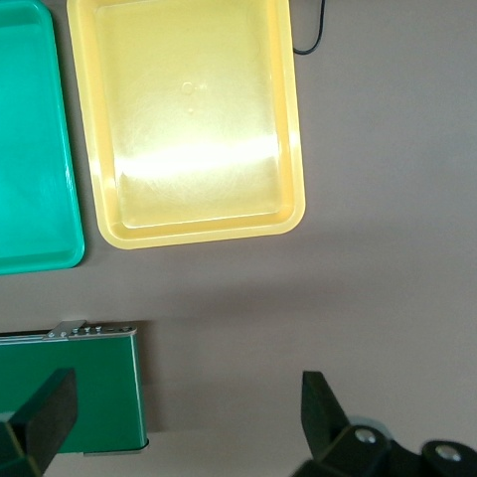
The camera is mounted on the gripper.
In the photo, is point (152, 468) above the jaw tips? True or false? False.
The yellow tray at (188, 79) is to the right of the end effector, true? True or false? False
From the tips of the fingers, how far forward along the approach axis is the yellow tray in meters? The yellow tray lies ahead of the gripper tips, along the gripper axis, by 0.358 meters.
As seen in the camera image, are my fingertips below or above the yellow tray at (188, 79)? In the camera image, the fingertips are below the yellow tray at (188, 79).
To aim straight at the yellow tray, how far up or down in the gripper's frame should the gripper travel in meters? To bring the jaws onto the yellow tray vertically in the wrist view, the gripper should travel 0.226 meters up.
